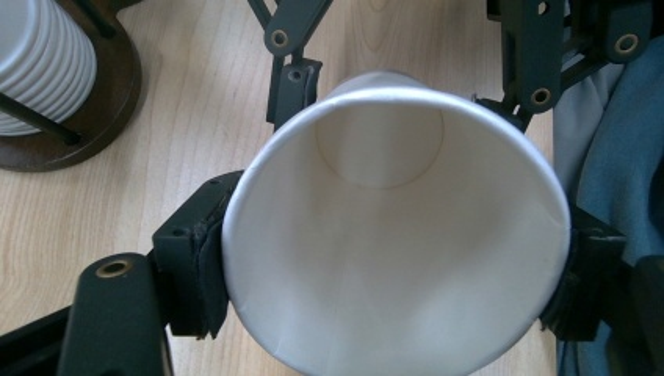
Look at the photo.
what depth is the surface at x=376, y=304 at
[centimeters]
The camera is 8.4 centimeters from the surface at x=376, y=304.
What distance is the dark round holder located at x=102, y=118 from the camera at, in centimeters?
Around 18.3 centimeters.
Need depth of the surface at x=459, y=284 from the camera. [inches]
Estimated at 3.1 inches.
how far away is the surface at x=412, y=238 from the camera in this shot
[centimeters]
Roughly 9.5 centimeters from the viewpoint.
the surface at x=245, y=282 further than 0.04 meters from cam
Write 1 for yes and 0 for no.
1
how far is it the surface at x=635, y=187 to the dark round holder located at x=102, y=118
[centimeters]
My estimate is 29.1 centimeters.
